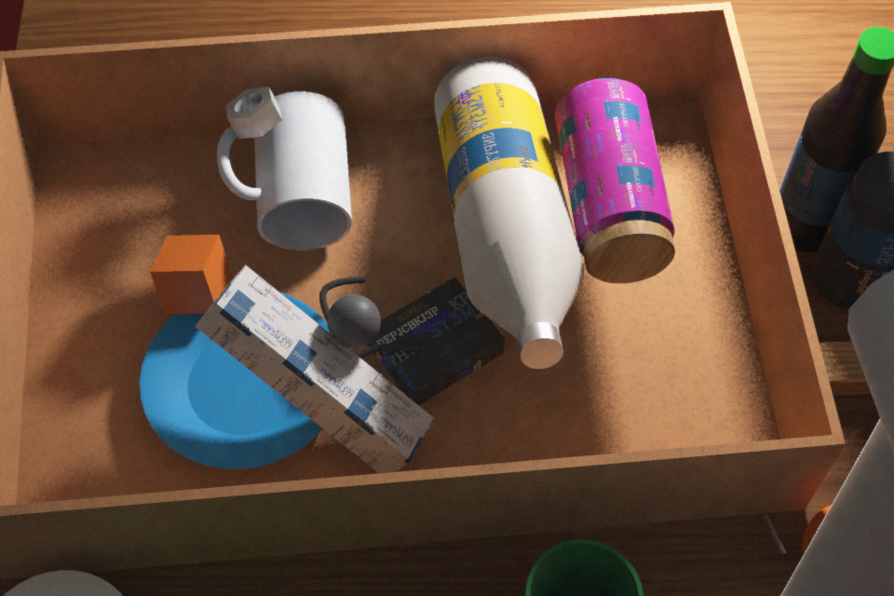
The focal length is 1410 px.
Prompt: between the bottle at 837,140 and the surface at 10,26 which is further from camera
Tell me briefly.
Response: Farther: the surface at 10,26

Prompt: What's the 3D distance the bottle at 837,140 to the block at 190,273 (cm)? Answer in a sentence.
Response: The distance is about 50 centimeters.

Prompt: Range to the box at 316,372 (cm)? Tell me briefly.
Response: Close to 102 centimeters.

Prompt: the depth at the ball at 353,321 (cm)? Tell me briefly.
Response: 102 centimeters.

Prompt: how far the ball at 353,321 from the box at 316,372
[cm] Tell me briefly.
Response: Best guess: 5 centimeters.

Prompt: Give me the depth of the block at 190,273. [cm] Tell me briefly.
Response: 109 centimeters from the camera.

